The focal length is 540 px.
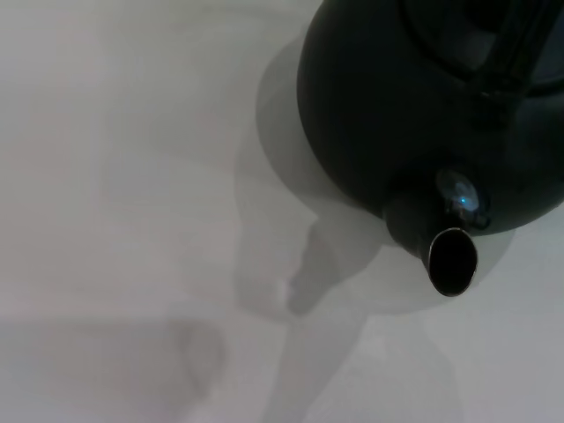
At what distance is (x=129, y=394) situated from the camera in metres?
0.210

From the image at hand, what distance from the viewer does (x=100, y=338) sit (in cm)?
21.8

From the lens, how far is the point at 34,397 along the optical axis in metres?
0.206

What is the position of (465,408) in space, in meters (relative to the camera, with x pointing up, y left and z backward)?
(-0.080, -0.077, -0.222)

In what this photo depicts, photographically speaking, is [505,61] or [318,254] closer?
[505,61]

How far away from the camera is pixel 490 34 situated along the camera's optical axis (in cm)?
19.1

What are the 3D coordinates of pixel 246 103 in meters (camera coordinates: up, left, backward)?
(0.057, 0.015, -0.275)

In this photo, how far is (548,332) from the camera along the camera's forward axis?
0.240 m

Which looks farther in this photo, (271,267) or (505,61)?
(271,267)

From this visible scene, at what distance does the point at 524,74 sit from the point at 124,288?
17.0 centimetres

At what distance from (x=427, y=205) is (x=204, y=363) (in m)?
0.109

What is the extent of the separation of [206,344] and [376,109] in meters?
0.116

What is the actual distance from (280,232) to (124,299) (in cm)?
7.4

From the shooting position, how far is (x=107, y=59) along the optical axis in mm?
278

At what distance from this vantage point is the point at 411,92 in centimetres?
19.5

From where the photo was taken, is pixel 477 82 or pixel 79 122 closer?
pixel 477 82

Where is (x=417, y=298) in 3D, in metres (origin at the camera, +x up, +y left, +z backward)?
(-0.038, -0.063, -0.240)

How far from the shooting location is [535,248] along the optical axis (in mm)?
257

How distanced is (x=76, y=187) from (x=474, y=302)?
18.7cm

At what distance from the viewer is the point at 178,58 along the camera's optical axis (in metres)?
0.283

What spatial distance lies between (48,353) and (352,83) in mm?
159
